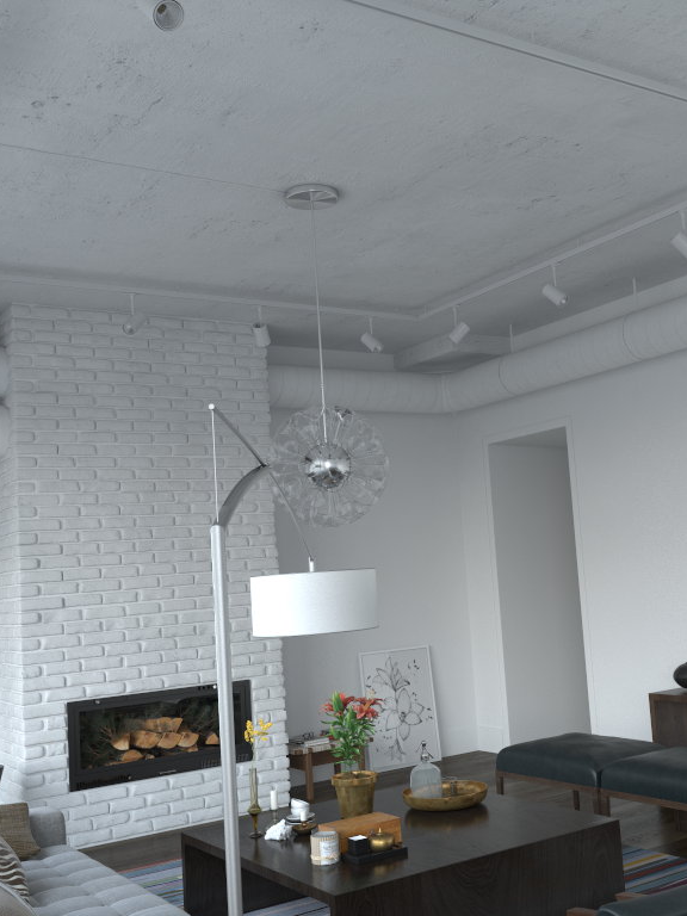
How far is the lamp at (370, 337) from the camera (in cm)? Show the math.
Edges: (369, 319), (381, 351)
Actual span ≈ 22.5 cm
Apparent span = sqrt((381 - 369)^2 + (351 - 319)^2) = 34 px
Focal length ≈ 1060 px
Depth = focal length * actual span / apparent span = 1060 * 22.5 / 34 = 701.5 cm
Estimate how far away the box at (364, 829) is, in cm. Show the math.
Edges: (318, 830), (400, 819)
Actual span ≈ 32.2 cm
Apparent span = sqrt((400 - 318)^2 + (830 - 819)^2) = 83 px
Depth = focal length * actual span / apparent span = 1060 * 32.2 / 83 = 411.2 cm
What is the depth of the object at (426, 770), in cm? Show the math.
Edges: (424, 741), (424, 798)
Actual span ≈ 25.7 cm
Apparent span = 798 - 741 = 57 px
Depth = focal length * actual span / apparent span = 1060 * 25.7 / 57 = 477.9 cm
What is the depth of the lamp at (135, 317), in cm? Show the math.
Edges: (134, 294), (124, 333)
Actual span ≈ 23.1 cm
Apparent span = sqrt((134 - 124)^2 + (333 - 294)^2) = 40 px
Depth = focal length * actual span / apparent span = 1060 * 23.1 / 40 = 612.1 cm
